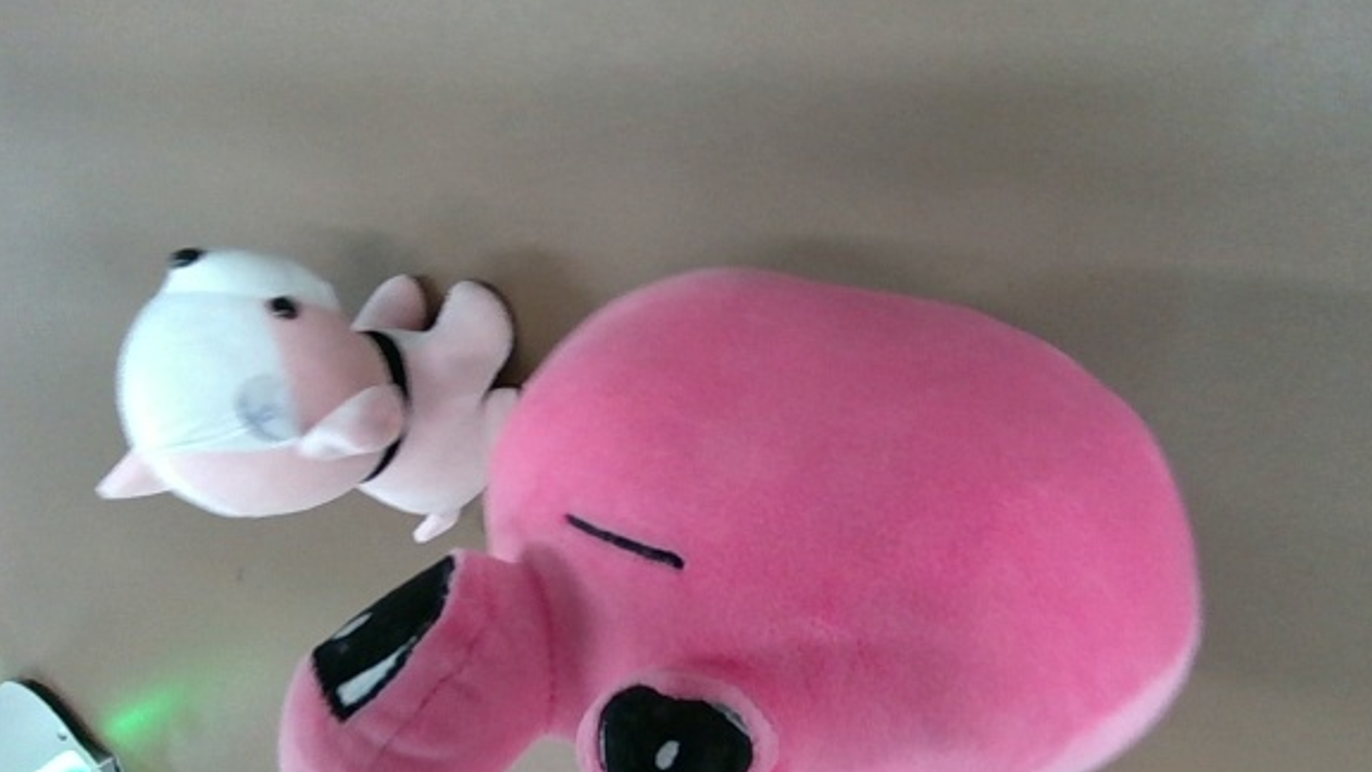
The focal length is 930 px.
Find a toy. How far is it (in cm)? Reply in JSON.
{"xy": [265, 406], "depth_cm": 35.7}
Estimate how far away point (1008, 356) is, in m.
0.232
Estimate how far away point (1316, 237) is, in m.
0.303
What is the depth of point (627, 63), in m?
0.388
